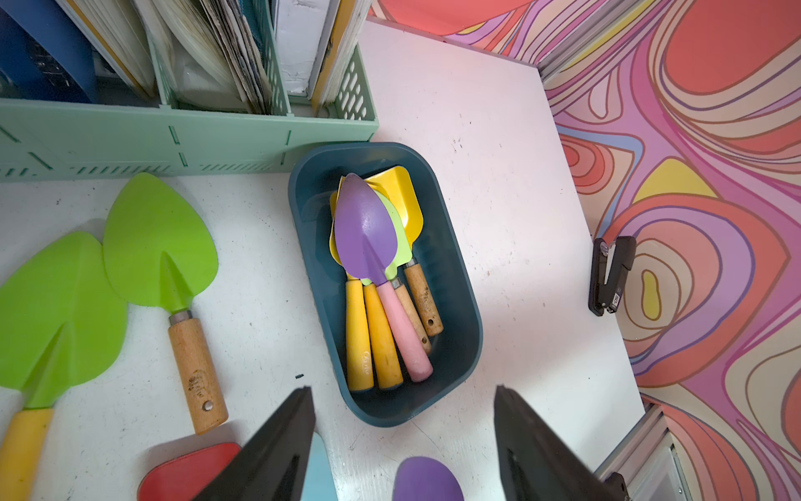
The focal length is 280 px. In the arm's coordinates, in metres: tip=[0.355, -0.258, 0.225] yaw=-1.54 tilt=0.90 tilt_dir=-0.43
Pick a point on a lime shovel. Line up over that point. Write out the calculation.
Lime shovel: at (159, 253)
Going straight down, the gripper lands at: (296, 364)
Error right in the image ≈ -0.119 m
Error up in the image ≈ 0.086 m
Image right, in the arm's axes = (cos(yaw), sin(yaw)) = (cos(-1.54), sin(-1.54)) = (0.031, -1.000)
Image up, in the arm's axes = (-sin(yaw), cos(yaw)) = (1.000, 0.031)
Move = error right × image right + error up × image up = -0.119 × (0.031, -1.000) + 0.086 × (1.000, 0.031) = (0.082, 0.122) m
New position = tip + move = (0.355, -0.258) + (0.082, 0.122) = (0.437, -0.136) m
Length of the move = √(0.082² + 0.122²) = 0.147 m
Lined up before the move (within 0.02 m)? 0.147 ≥ 0.02, so no
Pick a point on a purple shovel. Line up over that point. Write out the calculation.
Purple shovel: at (365, 237)
Going straight down, the gripper lands at: (296, 364)
Error right in the image ≈ 0.047 m
Error up in the image ≈ 0.114 m
Image right, in the arm's axes = (cos(yaw), sin(yaw)) = (cos(-1.54), sin(-1.54)) = (0.031, -1.000)
Image up, in the arm's axes = (-sin(yaw), cos(yaw)) = (1.000, 0.031)
Move = error right × image right + error up × image up = 0.047 × (0.031, -1.000) + 0.114 × (1.000, 0.031) = (0.115, -0.043) m
New position = tip + move = (0.355, -0.258) + (0.115, -0.043) = (0.470, -0.301) m
Length of the move = √(0.115² + (-0.043)²) = 0.123 m
Lined up before the move (within 0.02 m)? 0.123 ≥ 0.02, so no
